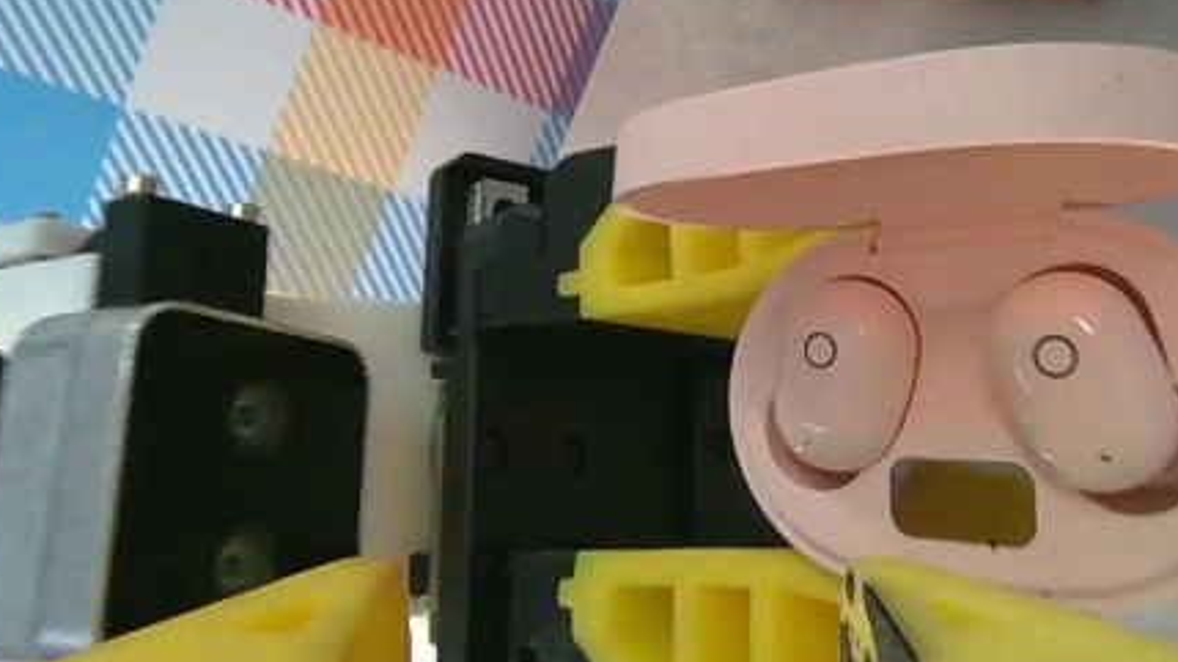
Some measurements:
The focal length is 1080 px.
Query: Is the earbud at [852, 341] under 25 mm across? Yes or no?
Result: Yes
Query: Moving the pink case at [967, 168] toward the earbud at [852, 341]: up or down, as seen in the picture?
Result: Down
